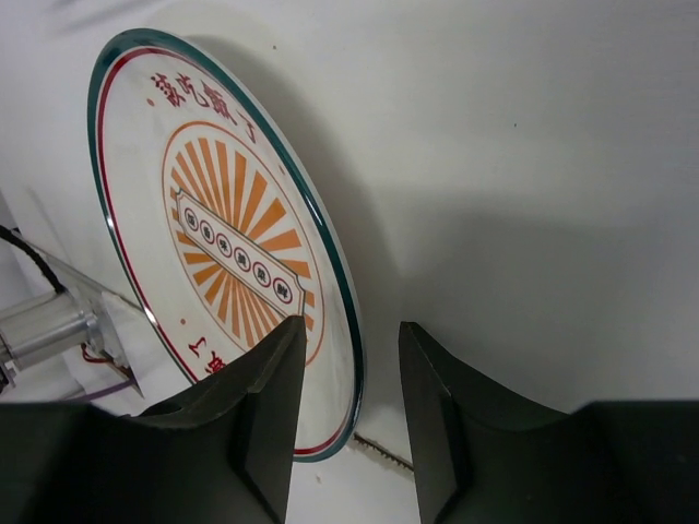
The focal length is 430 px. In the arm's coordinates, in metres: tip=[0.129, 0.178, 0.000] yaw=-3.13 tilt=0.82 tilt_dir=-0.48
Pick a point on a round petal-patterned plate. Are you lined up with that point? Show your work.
Round petal-patterned plate: pixel (224, 237)
Where the gripper would land if lowered straight down: (374, 313)
Gap right in the image ≈ -0.088 m
Gap up in the image ≈ 0.005 m
Image right, in the arm's axes = (cos(yaw), sin(yaw)) = (cos(-3.13), sin(-3.13)) = (-1.000, -0.012)
Image up, in the arm's axes = (-sin(yaw), cos(yaw)) = (0.012, -1.000)
Move = gap right × image right + gap up × image up = -0.088 × (-1.000, -0.012) + 0.005 × (0.012, -1.000) = (0.088, -0.004) m
Target = tip + move = (0.129, 0.178) + (0.088, -0.004) = (0.217, 0.174) m
Distance to move = √(0.088² + (-0.004)²) = 0.088 m
Lined up (within 0.02 m)? 0.088 ≥ 0.02, so no
